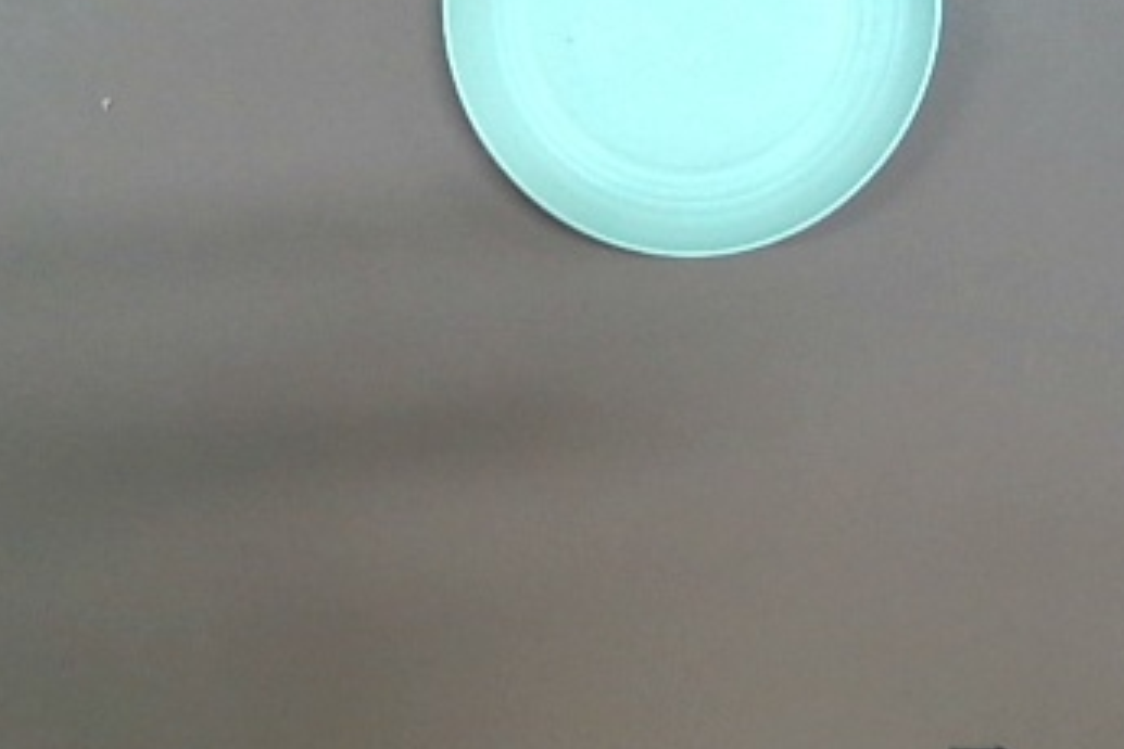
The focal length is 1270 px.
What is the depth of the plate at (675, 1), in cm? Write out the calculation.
Physical size ≈ 22.3 cm
Opposite edges: (444, 1), (939, 1)
Apparent size = 939 - 444 = 495 px
Depth = focal length · physical size / apparent size = 1270 · 22.3 / 495 = 57.2 cm
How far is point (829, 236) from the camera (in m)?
0.612
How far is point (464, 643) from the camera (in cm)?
67.1
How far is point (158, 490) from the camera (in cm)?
65.4
